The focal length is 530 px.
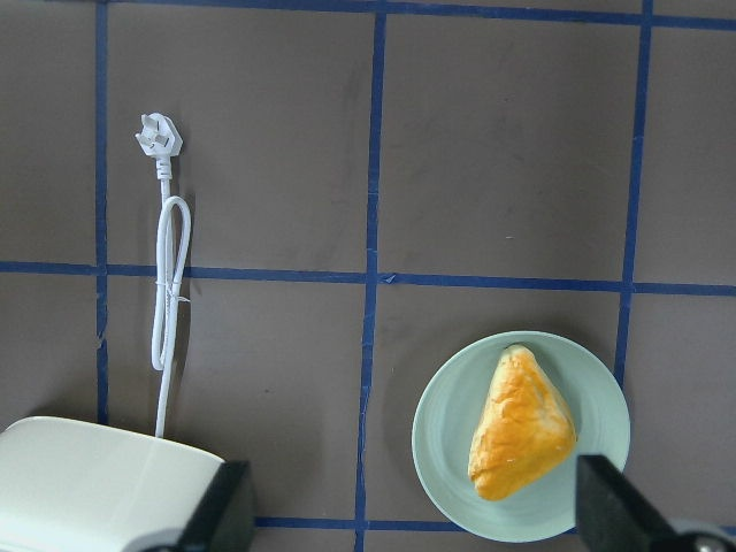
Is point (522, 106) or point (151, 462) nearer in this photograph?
point (151, 462)

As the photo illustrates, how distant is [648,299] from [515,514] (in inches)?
9.38

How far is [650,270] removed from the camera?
49.7 centimetres

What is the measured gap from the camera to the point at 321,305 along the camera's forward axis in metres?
0.496

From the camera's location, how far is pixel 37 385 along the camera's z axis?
0.500 meters

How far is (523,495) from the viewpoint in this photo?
0.509 m

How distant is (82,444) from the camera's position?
1.466ft

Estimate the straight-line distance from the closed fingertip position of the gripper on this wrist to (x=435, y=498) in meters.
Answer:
0.364

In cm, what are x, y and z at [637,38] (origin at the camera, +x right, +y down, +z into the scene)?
(23.7, -21.1, 47.3)

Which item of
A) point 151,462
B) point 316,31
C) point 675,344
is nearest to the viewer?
point 151,462

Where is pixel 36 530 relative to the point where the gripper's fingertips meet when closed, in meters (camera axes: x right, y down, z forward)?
(-0.230, 0.109, 0.186)

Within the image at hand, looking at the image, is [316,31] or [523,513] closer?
[316,31]

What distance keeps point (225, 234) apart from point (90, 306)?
0.143 metres

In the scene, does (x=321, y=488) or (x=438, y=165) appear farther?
(x=321, y=488)

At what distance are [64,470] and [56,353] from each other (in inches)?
5.20

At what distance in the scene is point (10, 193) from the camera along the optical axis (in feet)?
1.575

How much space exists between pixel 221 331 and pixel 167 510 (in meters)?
0.161

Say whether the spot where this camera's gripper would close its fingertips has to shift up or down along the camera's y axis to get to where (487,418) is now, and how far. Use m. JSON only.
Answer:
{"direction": "down", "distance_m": 0.069}

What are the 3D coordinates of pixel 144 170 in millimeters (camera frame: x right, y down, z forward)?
(-203, -95, 480)

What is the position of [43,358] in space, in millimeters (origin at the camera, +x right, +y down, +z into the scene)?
(-305, 77, 498)

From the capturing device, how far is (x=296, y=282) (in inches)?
19.41

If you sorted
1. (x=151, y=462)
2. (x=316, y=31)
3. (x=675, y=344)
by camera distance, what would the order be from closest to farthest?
(x=151, y=462) < (x=316, y=31) < (x=675, y=344)

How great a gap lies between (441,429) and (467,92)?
310 millimetres

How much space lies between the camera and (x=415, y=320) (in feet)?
1.636

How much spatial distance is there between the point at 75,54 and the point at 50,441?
333 millimetres

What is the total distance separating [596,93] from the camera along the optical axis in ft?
1.568

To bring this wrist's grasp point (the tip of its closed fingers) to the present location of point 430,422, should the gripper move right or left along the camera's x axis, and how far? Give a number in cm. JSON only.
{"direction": "right", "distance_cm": 4.4}
